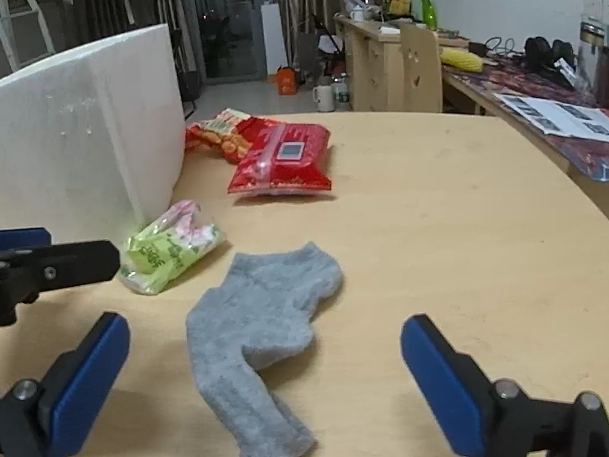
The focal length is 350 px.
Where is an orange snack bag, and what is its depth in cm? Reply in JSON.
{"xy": [219, 134], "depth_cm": 38.8}
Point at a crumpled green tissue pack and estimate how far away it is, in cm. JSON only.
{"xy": [168, 252], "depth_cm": 23.0}
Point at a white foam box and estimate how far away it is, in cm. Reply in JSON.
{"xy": [66, 162], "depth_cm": 21.8}
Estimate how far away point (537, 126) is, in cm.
42.1
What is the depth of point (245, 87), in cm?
348.2
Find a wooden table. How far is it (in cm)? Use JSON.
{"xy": [461, 230], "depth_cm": 25.3}
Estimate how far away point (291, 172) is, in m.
0.296
